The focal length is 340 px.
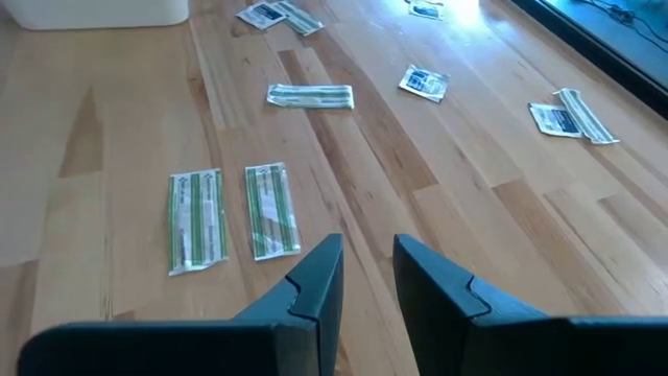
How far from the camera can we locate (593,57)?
464 mm

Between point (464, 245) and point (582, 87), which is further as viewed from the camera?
point (582, 87)

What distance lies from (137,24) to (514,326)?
0.486 metres

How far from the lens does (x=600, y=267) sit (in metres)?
0.273

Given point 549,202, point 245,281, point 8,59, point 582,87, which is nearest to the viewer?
point 245,281

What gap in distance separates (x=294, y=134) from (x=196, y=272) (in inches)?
5.97

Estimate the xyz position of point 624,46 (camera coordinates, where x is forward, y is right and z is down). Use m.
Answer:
(0.468, 0.396, -0.198)

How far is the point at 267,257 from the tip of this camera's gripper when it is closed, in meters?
0.157

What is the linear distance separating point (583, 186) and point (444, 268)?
0.323m

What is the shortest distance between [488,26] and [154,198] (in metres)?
0.493

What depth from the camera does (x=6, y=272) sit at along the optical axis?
22.3 centimetres

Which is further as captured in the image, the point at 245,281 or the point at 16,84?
the point at 16,84

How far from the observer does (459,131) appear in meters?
0.351

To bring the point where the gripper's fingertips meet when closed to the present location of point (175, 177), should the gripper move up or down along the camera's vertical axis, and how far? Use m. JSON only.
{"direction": "up", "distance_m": 0.028}

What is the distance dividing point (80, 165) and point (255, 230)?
6.27 inches

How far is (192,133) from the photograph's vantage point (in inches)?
12.27

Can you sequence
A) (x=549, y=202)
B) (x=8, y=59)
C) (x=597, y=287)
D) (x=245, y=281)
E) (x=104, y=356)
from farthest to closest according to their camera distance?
(x=8, y=59) → (x=549, y=202) → (x=597, y=287) → (x=245, y=281) → (x=104, y=356)

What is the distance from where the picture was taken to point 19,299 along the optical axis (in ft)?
0.703

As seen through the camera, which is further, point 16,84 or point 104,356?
point 16,84

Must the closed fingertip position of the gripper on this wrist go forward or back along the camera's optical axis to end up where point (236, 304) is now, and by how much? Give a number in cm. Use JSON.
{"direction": "forward", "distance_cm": 11.8}

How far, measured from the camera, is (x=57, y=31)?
1.242 ft

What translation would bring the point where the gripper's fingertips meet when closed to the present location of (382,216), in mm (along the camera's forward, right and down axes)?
(171, 24, 5)

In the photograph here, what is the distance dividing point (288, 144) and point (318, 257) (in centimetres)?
24.0

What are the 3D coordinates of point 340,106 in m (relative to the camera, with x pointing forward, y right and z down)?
(0.355, 0.000, -0.086)

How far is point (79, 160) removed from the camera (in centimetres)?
28.1

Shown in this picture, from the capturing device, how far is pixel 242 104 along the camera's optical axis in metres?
0.340

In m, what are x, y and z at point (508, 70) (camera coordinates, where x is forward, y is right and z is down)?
(0.429, 0.214, -0.150)
